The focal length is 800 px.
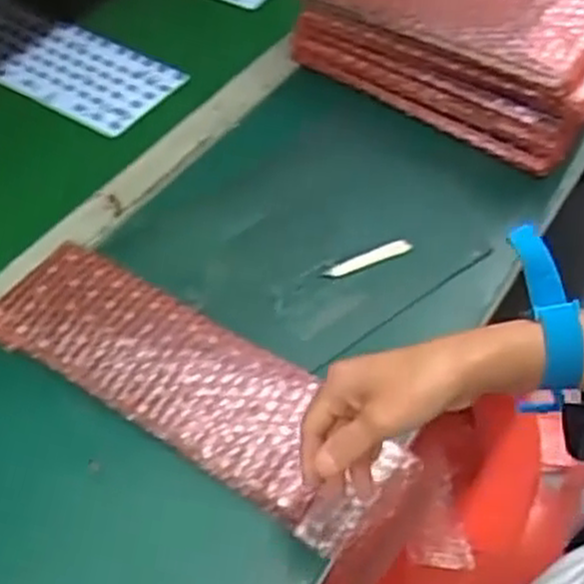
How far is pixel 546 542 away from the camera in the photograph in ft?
4.211

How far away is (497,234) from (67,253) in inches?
14.60

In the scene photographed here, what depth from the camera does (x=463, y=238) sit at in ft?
2.301

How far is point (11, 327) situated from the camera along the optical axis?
23.49 inches

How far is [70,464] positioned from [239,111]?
374 millimetres

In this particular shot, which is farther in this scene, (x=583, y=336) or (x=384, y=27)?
(x=384, y=27)

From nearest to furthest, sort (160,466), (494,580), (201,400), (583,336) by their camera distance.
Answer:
(583,336) → (201,400) → (160,466) → (494,580)

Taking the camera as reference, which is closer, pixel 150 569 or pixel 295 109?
pixel 150 569

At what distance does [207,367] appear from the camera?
57.9 centimetres

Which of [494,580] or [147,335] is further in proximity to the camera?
[494,580]

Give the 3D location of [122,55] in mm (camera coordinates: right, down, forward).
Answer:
(-186, -259, 846)

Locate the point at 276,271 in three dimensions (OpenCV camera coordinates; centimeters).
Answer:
(-1.4, -1.8, 65.5)

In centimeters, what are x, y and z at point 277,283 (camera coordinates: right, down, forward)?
(-1.3, -0.8, 65.0)

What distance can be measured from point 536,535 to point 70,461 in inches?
35.30

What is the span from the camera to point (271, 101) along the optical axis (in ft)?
2.588

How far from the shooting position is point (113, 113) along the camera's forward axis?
2.580 ft

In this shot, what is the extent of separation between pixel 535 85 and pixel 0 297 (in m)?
0.492

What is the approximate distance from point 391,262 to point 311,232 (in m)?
0.071

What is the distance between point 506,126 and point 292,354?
1.011ft

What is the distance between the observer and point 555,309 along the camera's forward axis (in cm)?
42.9

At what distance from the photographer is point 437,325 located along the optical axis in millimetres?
650

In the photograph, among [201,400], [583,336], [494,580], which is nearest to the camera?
[583,336]

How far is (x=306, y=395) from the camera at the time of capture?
57.0cm
